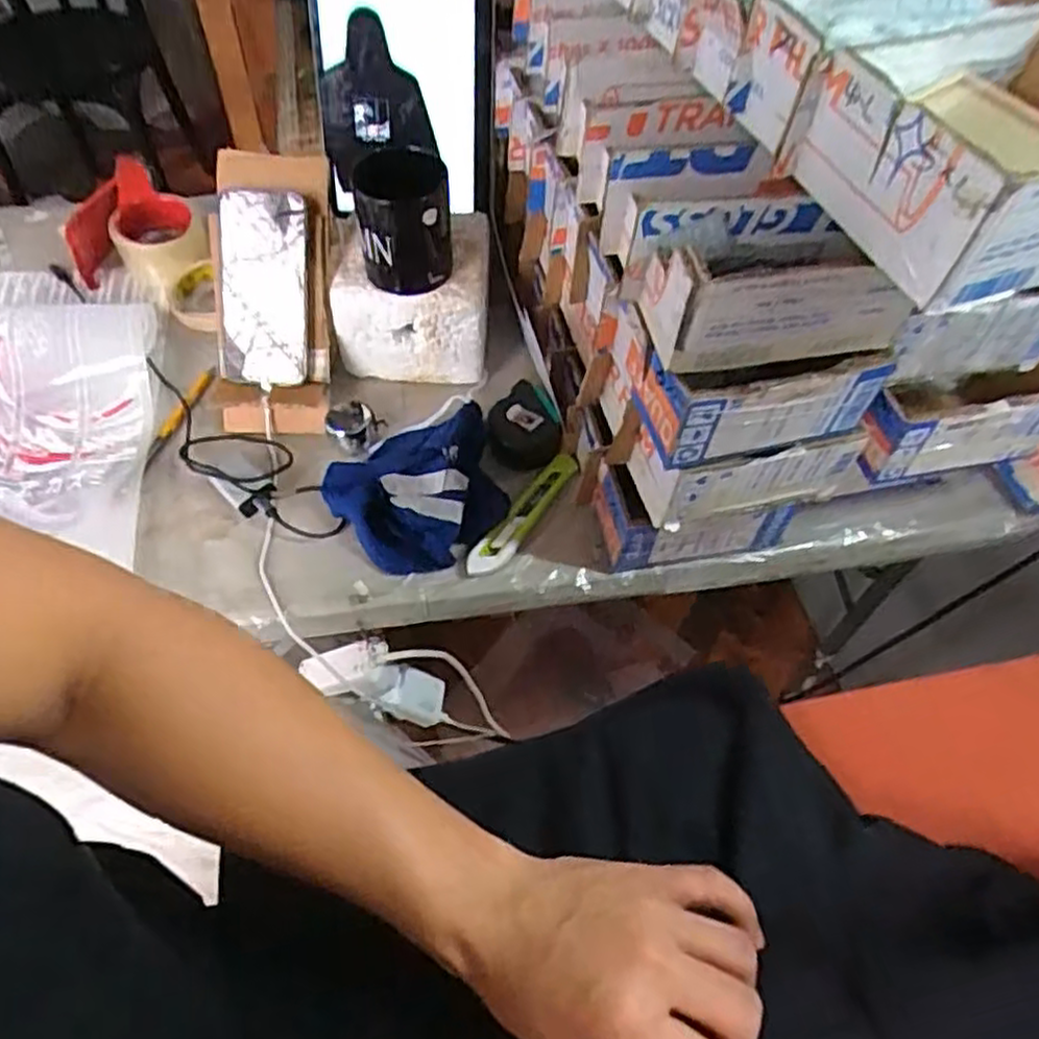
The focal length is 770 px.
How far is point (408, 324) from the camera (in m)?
0.722
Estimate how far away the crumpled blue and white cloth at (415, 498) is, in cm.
67.8
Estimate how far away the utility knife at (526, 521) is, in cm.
68.9
